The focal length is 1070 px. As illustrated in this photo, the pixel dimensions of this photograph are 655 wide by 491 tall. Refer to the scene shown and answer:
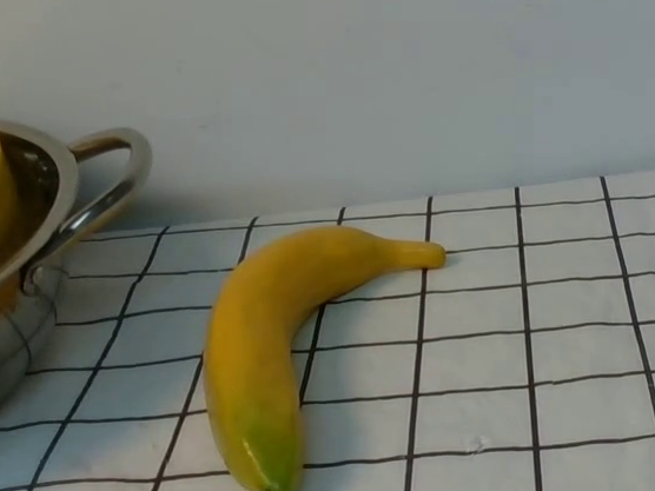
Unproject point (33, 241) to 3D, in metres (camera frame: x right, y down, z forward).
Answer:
(-0.109, -0.001, 0.429)

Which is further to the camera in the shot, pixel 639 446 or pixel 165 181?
pixel 165 181

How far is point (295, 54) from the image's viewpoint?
0.56 meters

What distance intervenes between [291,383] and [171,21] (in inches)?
8.87

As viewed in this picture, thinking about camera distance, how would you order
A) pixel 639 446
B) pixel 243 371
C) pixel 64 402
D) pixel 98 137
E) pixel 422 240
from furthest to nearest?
pixel 98 137 → pixel 422 240 → pixel 64 402 → pixel 243 371 → pixel 639 446

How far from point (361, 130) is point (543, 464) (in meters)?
0.26

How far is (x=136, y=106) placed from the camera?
1.926 feet

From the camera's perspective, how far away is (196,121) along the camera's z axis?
588 millimetres

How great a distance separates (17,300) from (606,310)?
0.792 feet

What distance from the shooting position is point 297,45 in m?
0.56

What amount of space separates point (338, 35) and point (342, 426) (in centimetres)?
22.2

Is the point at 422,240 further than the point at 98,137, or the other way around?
the point at 98,137

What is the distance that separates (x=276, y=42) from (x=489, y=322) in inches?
7.49

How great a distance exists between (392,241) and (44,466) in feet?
0.63

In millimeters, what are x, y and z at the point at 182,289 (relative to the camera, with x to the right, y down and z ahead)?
(-70, 22, 540)

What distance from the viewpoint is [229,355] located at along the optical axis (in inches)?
16.47

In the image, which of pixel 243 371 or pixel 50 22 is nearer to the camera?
pixel 243 371

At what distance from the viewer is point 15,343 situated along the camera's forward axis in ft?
1.49

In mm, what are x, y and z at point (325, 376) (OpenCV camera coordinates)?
(-1, 55, 452)

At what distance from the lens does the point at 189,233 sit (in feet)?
1.95

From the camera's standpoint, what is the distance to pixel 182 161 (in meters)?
0.60

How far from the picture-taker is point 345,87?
0.57 m

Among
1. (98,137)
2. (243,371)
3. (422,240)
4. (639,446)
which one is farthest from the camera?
(98,137)
